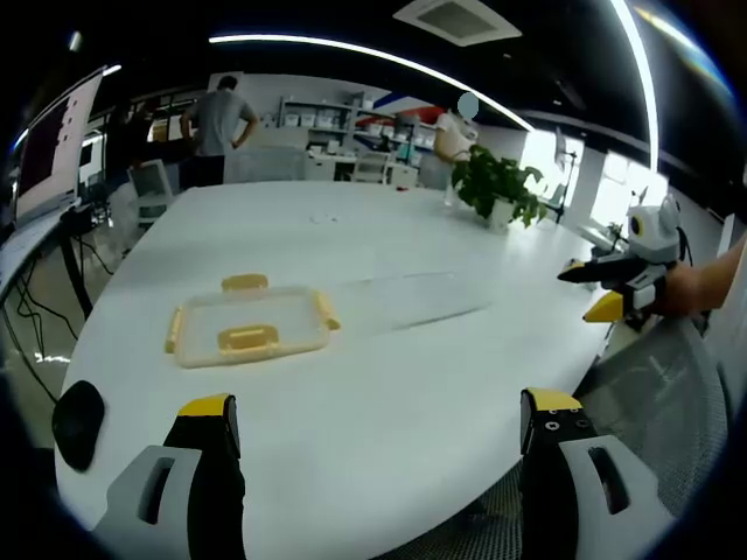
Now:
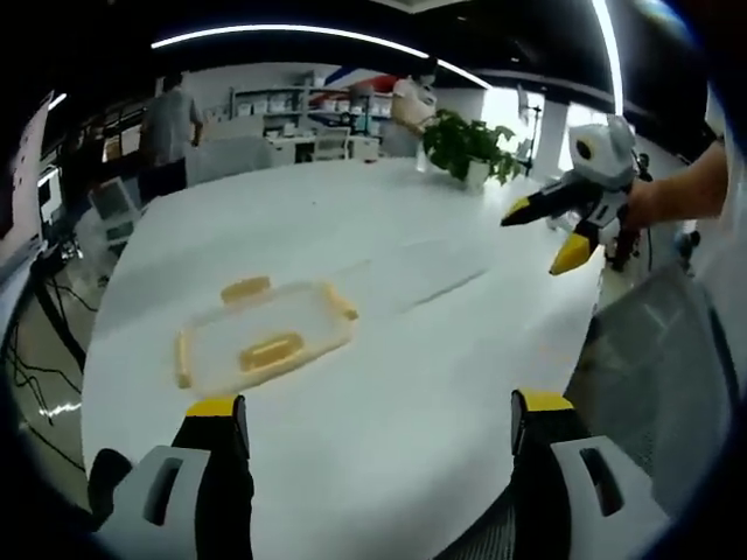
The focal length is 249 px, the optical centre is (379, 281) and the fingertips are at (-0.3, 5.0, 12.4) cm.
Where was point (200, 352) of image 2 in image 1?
[191, 328]
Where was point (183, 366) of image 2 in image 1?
[173, 335]
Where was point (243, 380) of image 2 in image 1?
[220, 357]
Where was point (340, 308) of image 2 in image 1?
[323, 317]
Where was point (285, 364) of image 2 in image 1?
[259, 353]
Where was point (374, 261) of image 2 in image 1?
[375, 281]
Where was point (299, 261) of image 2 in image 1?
[304, 269]
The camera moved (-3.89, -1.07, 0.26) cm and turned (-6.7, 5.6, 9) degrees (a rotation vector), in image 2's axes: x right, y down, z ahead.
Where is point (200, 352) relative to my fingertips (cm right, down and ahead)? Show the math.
Match in image 1: (191, 328)
Lens distortion: too large to triangulate
Estimated depth ~ 20.2 cm
Right of the camera ~ -18.6 cm
Down from the camera ~ 7.5 cm
From the fingertips = (right, down, depth) - fingertips = (-18.6, 7.5, 20.2) - (-0.3, 5.0, 12.4) = (-18.3, 2.5, 7.8) cm
Would closing now pinch that exact spot? no
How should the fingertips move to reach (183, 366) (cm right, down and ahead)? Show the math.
Match in image 1: (173, 335)
Lens distortion: too large to triangulate
Estimated depth ~ 17.0 cm
Right of the camera ~ -18.5 cm
Down from the camera ~ 8.1 cm
From the fingertips = (right, down, depth) - fingertips = (-18.5, 8.1, 17.0) - (-0.3, 5.0, 12.4) = (-18.2, 3.1, 4.6) cm
Would closing now pinch that exact spot? no
